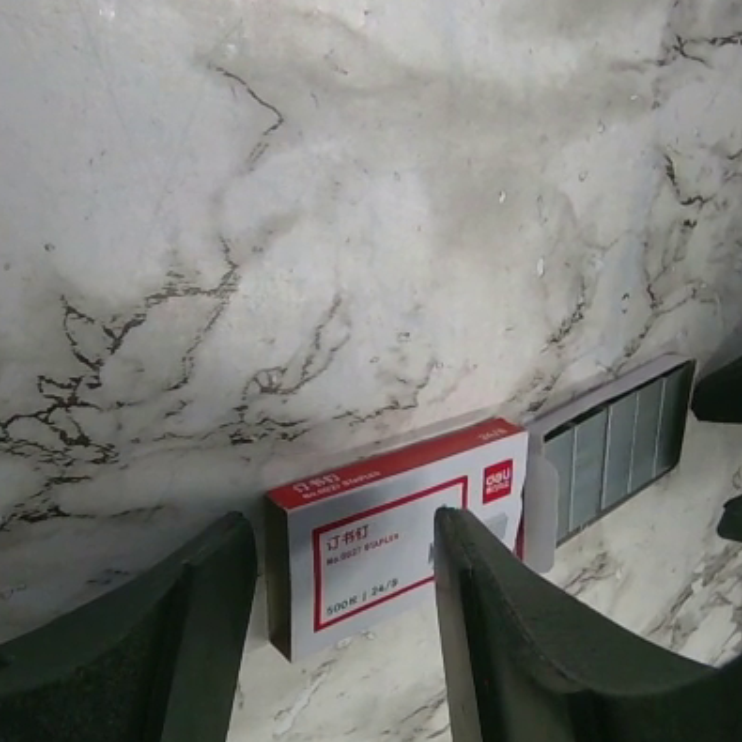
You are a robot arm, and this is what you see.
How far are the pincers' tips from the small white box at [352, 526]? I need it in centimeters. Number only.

0.7

